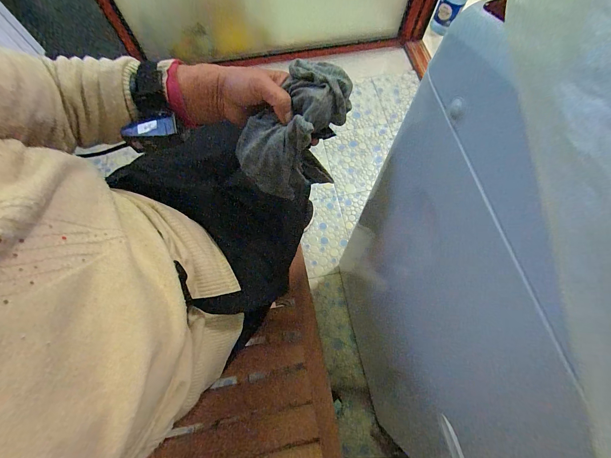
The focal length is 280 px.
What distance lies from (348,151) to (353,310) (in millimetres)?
647

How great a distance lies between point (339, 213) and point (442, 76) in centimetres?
84.4

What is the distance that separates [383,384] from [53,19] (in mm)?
1671

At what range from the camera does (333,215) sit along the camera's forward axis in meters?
1.086

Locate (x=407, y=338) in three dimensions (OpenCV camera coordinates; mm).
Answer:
(312, 334, 847)

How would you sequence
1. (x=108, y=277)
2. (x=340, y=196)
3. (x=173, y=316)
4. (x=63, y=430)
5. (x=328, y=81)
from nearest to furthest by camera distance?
(x=63, y=430) < (x=108, y=277) < (x=173, y=316) < (x=328, y=81) < (x=340, y=196)

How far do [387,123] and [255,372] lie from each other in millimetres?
1089

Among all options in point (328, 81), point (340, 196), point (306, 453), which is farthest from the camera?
point (340, 196)

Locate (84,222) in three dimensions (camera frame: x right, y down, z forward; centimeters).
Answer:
(-18.4, -0.6, 23.0)

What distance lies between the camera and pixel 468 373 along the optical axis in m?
0.724

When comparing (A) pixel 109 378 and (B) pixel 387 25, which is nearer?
(A) pixel 109 378

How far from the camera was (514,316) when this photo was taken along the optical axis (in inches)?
26.80

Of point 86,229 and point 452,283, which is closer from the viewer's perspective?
point 86,229

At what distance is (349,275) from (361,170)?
44.9cm

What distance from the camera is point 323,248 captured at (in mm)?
1038

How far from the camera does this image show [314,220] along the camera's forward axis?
3.544ft

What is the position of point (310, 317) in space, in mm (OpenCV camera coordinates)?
(9, 167, 523)

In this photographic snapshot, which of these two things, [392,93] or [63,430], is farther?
[392,93]

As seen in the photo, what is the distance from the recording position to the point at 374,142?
1.179 metres

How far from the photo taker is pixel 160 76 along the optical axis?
0.322m

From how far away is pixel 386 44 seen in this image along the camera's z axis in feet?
4.503

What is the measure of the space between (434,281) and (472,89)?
0.725 metres

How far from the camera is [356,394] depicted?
827mm
